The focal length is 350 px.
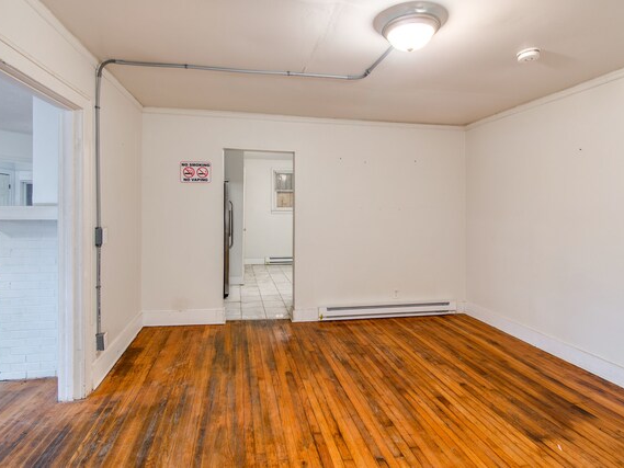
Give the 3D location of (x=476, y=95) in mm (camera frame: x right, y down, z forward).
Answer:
(1538, -1295, 3295)

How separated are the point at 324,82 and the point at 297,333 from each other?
248 cm

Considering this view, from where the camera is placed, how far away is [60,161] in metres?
2.23

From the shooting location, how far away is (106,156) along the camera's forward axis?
8.88ft

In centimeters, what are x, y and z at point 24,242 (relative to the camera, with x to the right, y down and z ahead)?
(-218, 7, 254)

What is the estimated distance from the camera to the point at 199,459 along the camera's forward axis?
1.78m

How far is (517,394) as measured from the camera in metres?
2.52

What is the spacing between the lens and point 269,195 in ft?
27.9

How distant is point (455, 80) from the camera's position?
9.61ft

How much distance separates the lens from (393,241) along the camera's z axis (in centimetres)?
433

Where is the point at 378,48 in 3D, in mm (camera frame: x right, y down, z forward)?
(450, -1252, 2353)

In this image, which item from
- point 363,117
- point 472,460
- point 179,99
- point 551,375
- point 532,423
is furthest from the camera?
point 363,117

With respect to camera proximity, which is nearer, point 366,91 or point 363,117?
point 366,91

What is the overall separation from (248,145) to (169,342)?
2249mm

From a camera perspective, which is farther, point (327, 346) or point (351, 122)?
point (351, 122)

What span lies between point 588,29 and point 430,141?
90.0 inches

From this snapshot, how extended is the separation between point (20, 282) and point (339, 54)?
2890 millimetres

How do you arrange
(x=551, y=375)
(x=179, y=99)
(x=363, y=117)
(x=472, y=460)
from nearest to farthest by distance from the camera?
(x=472, y=460), (x=551, y=375), (x=179, y=99), (x=363, y=117)

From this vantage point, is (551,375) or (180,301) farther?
(180,301)

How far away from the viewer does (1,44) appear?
1.52m

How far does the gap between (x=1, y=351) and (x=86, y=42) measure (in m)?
2.31

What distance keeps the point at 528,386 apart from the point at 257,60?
10.3ft

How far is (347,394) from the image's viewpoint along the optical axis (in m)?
2.46
